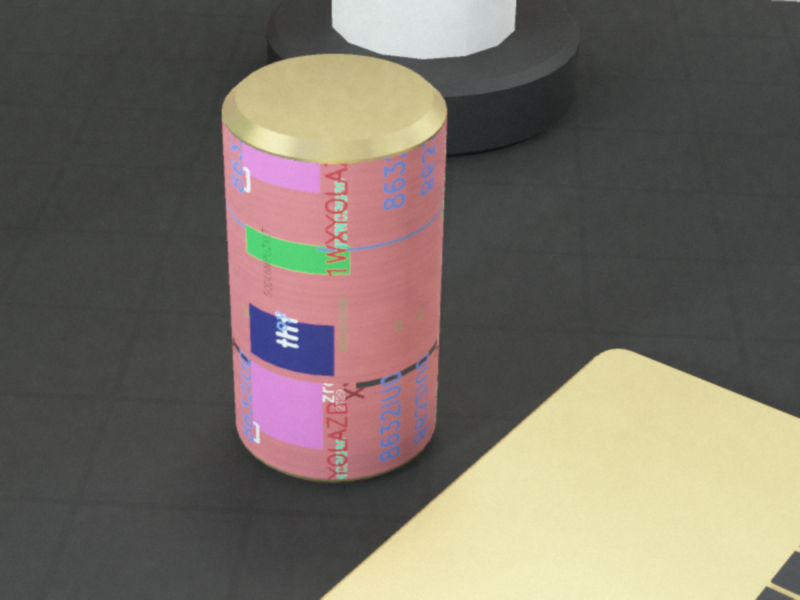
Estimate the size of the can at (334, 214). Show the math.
Physical size ~ 13.3 cm
Opposite edges: (334, 54), (334, 482)
Apparent size = 482 - 54 = 428 px
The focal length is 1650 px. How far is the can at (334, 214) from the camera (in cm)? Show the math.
Distance from the camera = focal length * physical size / apparent size = 1650 * 13.3 / 428 = 51.3 cm
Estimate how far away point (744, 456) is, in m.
0.520
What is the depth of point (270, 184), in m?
0.466
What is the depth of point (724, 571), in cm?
47.5
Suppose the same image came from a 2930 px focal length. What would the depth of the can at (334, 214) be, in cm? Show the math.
Distance from the camera = focal length * physical size / apparent size = 2930 * 13.3 / 428 = 91.0 cm
